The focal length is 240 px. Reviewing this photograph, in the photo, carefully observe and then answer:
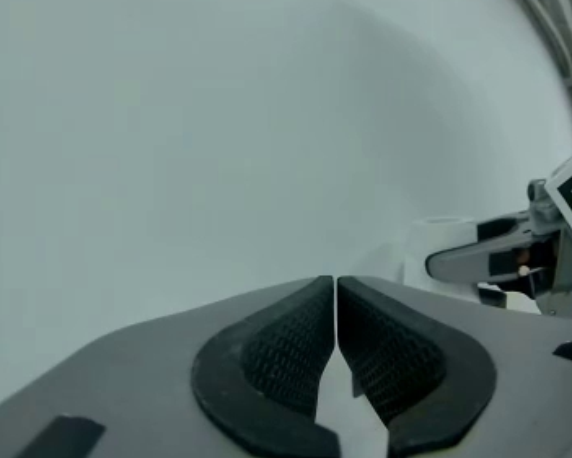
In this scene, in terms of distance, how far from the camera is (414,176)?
274mm

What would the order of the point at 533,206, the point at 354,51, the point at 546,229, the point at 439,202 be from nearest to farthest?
the point at 546,229, the point at 533,206, the point at 354,51, the point at 439,202

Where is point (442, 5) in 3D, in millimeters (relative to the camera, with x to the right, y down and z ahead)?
(328, -459, 311)

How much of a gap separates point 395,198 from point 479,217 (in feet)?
0.741

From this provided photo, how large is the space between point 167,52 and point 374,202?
0.238 metres

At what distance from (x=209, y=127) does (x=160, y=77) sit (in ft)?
0.184

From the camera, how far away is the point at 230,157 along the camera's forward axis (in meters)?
0.187

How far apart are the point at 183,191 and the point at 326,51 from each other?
200 millimetres

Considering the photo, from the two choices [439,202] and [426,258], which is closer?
[426,258]

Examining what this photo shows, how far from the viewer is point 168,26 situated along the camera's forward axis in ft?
0.498

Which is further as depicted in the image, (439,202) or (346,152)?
(439,202)

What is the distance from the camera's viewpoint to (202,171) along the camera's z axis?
7.08 inches

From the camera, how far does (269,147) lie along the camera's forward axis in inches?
7.81

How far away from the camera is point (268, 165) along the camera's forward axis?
0.654 ft

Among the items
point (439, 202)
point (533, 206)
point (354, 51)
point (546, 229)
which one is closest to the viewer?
point (546, 229)

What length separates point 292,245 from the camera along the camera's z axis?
0.214 metres

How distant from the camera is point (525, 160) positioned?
1.569 feet

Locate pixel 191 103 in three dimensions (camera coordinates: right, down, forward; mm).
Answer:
(-76, -92, 170)

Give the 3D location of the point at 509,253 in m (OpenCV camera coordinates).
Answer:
(0.168, 0.031, 0.150)

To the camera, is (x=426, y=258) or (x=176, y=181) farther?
(x=426, y=258)

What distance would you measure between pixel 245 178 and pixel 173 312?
0.113 m

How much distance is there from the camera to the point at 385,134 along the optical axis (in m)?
0.250

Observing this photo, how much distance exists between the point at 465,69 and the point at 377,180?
1.217 ft
